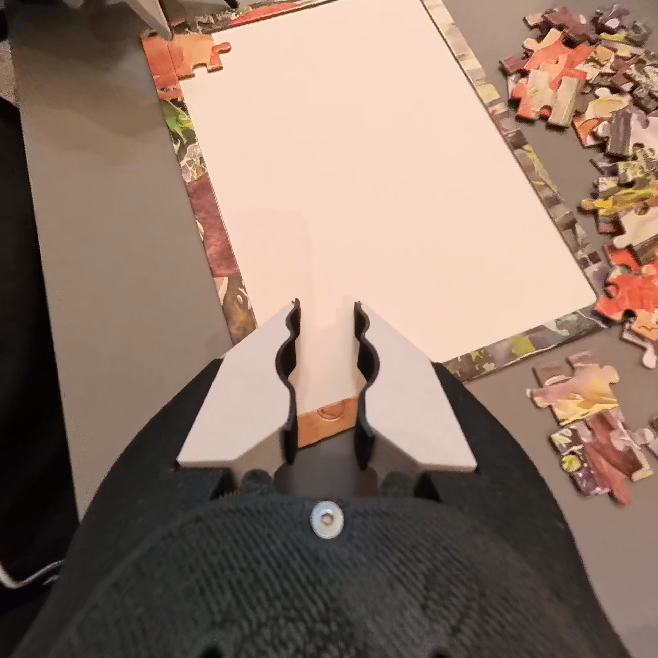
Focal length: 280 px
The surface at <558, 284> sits 159 millimeters from the camera.
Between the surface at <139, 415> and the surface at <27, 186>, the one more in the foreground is the surface at <139, 415>.
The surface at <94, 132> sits 181 millimeters from the camera.
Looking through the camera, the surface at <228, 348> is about 151 millimeters away.
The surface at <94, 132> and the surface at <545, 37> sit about 309 millimeters from each other.
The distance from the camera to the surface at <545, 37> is 188 millimeters.
